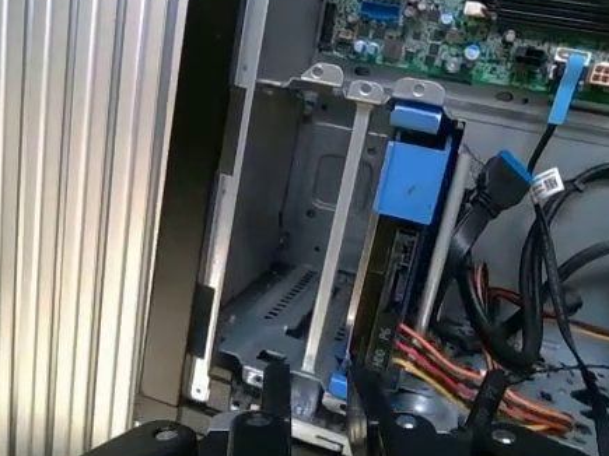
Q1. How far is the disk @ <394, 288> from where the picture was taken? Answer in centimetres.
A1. About 21.2 centimetres

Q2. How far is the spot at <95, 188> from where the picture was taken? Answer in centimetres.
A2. About 41.9 centimetres

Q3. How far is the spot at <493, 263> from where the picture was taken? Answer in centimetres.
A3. About 34.6 centimetres

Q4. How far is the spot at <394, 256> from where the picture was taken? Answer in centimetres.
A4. About 21.1 centimetres

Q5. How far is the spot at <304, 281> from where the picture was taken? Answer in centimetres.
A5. About 34.0 centimetres

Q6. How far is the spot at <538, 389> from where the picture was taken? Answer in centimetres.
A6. About 29.9 centimetres

